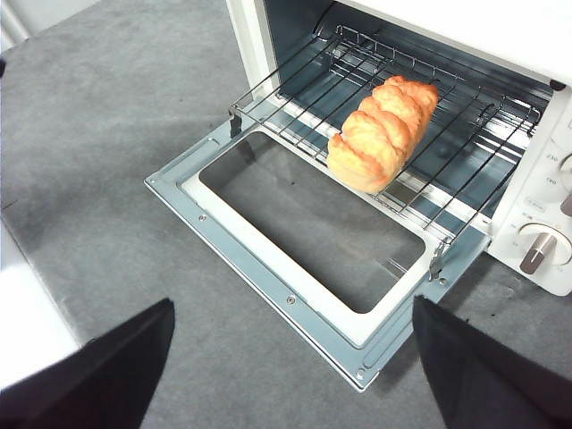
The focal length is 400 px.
greater camera distance (the surface at x=503, y=25, the surface at x=474, y=324):
the surface at x=474, y=324
camera distance difference the surface at x=57, y=54 vs the surface at x=493, y=120:
0.235 metres
farthest of the surface at x=63, y=148 and the surface at x=515, y=189:
the surface at x=63, y=148
the surface at x=503, y=25 / the surface at x=57, y=54 distance:
0.665 metres
the surface at x=484, y=33 depth from viewpoint:
0.219 metres
distance from the surface at x=474, y=324 to the surface at x=515, y=189:
0.126 metres
